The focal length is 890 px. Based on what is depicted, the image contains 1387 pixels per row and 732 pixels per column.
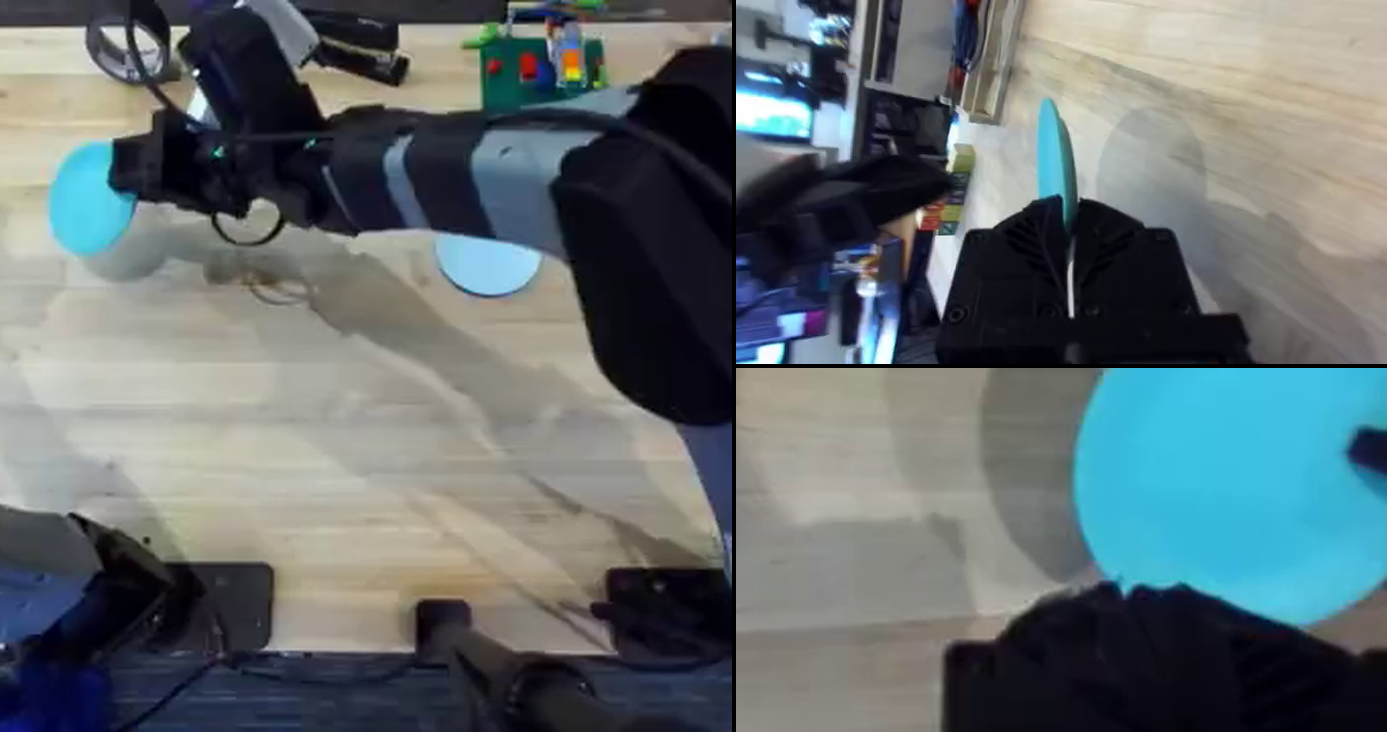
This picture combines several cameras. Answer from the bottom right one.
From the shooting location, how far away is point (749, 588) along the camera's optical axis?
0.911ft

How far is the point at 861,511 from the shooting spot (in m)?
0.294

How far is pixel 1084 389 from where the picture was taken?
13.15 inches

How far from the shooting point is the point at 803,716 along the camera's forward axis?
29.2 cm

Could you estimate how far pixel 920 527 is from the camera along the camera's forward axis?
1.004 feet

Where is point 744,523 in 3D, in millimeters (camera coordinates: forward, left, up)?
(274, 101, 9)

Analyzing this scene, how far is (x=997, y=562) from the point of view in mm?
323

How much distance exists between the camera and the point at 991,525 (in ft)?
1.050

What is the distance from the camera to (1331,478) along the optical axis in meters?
0.297

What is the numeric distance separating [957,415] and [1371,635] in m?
0.223

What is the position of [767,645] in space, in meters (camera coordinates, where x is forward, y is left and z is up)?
(0.283, 0.097, -0.032)

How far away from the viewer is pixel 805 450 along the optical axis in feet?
0.924

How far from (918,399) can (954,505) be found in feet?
0.131

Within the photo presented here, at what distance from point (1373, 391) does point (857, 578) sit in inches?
6.75

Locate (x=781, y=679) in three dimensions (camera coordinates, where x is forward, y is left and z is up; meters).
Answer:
(0.287, 0.093, -0.043)
